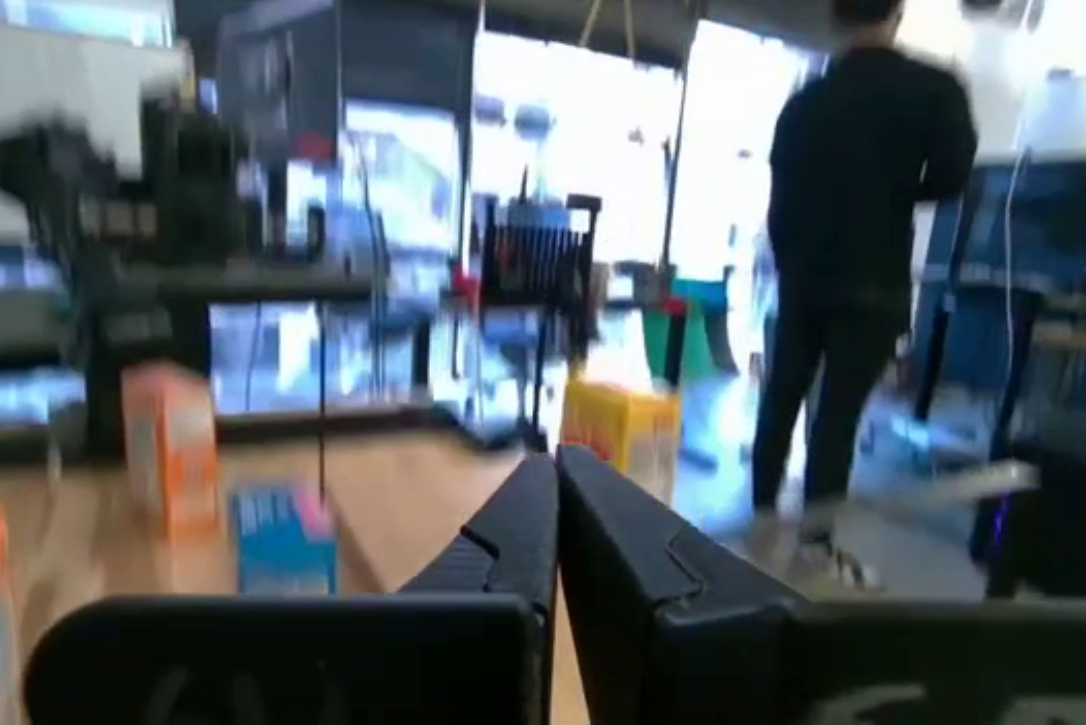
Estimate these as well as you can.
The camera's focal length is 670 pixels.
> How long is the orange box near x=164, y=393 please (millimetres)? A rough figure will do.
139 millimetres
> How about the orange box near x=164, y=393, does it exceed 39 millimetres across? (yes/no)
Yes
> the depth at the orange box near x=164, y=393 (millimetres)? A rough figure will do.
508 millimetres
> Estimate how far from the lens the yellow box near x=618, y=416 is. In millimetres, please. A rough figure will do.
416 millimetres
